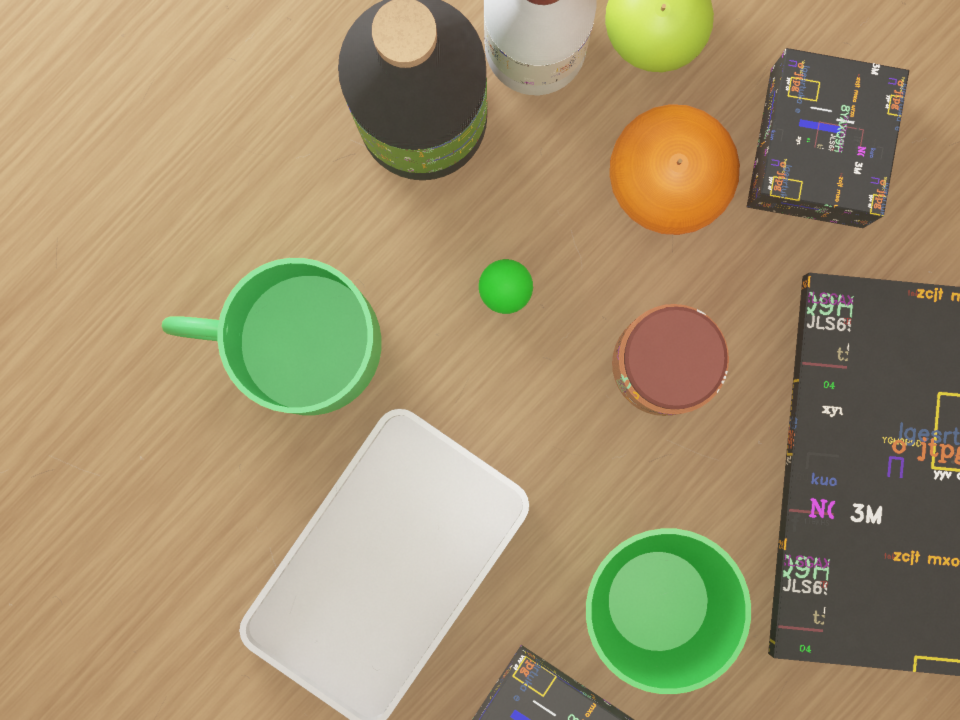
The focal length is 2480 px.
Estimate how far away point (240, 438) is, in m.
1.45
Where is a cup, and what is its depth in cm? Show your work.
Location: (668, 611)
Edges: (586, 611), (750, 611)
Size in pixels = 750 - 586 = 164 px
Real size ≈ 9.0 cm
Distance from the camera = focal length × real size / size in pixels = 2480 × 9.0 / 164 = 136.1 cm
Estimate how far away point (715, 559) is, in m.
1.38
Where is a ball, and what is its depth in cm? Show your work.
Location: (505, 286)
Edges: (506, 259), (506, 313)
Size in pixels = 313 - 259 = 54 px
Real size ≈ 3.1 cm
Distance from the camera = focal length × real size / size in pixels = 2480 × 3.1 / 54 = 142.4 cm
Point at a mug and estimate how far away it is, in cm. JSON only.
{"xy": [293, 337], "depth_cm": 144.9}
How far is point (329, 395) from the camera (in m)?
1.45
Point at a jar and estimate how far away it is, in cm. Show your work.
Location: (670, 360)
Edges: (630, 402), (712, 320)
Size in pixels = √((712 - 630)² + (402 - 320)²) = 116 px
Real size ≈ 6.6 cm
Distance from the camera = focal length × real size / size in pixels = 2480 × 6.6 / 116 = 141.1 cm
